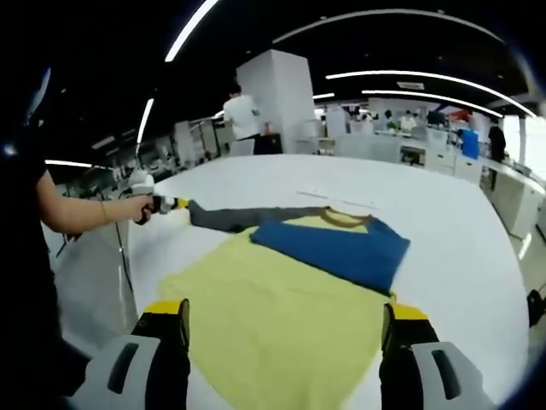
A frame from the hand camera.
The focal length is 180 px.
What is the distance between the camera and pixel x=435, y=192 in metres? 0.46 meters
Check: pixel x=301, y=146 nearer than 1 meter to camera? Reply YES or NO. NO
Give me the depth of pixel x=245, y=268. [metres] 0.31 meters
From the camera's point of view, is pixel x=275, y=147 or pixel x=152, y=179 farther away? Pixel x=275, y=147
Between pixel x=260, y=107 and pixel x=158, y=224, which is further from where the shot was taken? Pixel x=260, y=107
